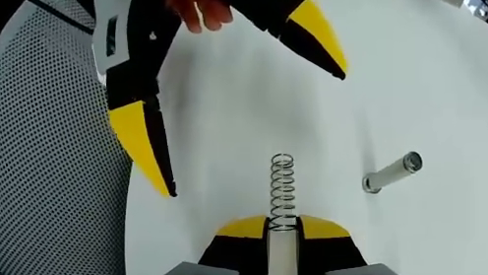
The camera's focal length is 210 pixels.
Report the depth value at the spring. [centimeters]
14.7
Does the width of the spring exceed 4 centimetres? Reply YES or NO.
NO
